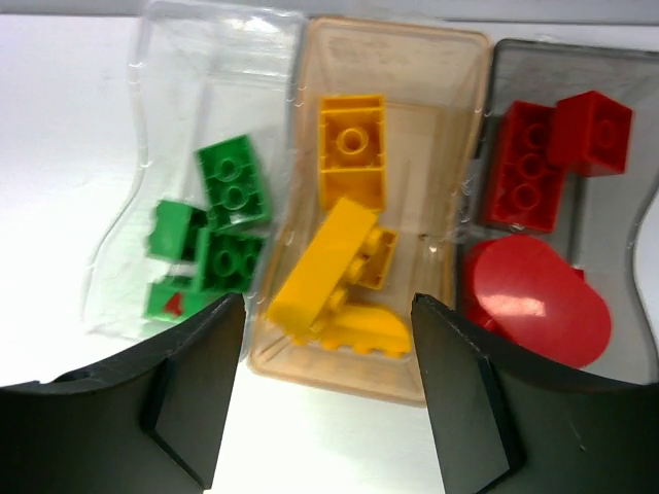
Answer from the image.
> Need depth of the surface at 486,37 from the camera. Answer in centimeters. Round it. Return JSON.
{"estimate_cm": 17}
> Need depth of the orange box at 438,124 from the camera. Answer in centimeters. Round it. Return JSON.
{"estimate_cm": 23}
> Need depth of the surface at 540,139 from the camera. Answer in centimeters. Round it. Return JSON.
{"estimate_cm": 20}
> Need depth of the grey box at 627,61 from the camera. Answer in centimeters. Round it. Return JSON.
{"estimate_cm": 17}
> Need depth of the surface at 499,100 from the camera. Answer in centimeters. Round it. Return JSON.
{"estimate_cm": 21}
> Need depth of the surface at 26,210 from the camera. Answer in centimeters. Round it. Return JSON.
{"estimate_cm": 26}
